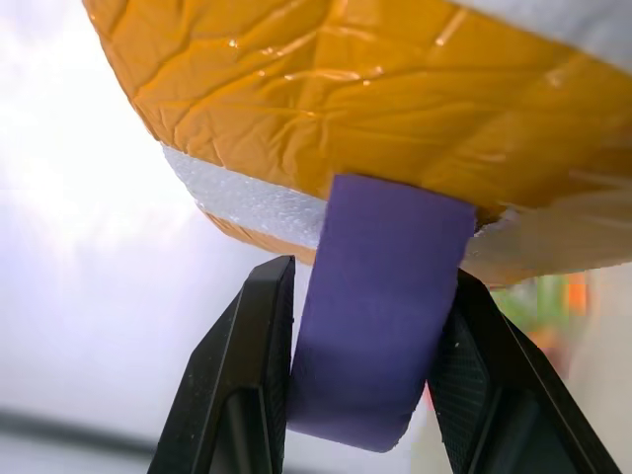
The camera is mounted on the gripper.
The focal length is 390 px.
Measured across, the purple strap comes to 1.0 inches.
